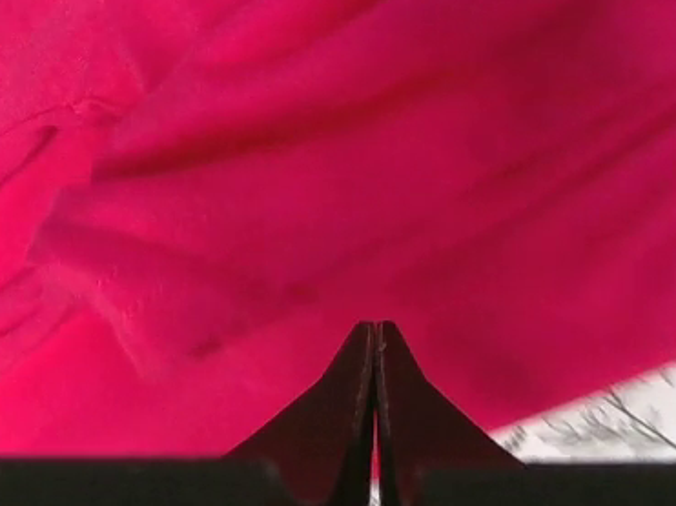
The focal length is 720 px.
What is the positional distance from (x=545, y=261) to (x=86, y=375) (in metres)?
0.128

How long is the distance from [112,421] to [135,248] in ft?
0.287

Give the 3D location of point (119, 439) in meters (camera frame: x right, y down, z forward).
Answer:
(-0.061, 0.052, 0.205)

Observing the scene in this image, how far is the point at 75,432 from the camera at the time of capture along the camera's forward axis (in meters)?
0.209

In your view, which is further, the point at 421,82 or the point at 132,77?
the point at 132,77

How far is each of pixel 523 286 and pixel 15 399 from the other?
14.8cm

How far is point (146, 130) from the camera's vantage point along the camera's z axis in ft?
0.469

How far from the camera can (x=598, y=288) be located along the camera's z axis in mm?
157

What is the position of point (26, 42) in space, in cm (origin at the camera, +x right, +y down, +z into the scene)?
(-7.2, -4.9, 16.9)

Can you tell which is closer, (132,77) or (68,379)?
(132,77)

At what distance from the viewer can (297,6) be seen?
0.134 m

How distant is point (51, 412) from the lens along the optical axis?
20.9cm

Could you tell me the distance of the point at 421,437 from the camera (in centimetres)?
8.6

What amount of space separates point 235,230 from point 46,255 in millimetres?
36

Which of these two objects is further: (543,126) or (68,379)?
(68,379)

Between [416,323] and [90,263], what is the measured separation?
74mm

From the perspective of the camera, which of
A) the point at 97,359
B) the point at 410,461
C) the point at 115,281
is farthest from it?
the point at 97,359

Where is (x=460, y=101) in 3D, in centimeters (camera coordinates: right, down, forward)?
(2.4, -3.0, 13.9)

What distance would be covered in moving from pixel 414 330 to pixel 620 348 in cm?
4.8

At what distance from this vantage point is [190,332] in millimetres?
136

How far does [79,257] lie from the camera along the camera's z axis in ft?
0.446

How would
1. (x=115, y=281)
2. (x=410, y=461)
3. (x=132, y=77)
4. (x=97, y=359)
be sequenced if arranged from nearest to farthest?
(x=410, y=461)
(x=115, y=281)
(x=132, y=77)
(x=97, y=359)

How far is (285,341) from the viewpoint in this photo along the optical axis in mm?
178
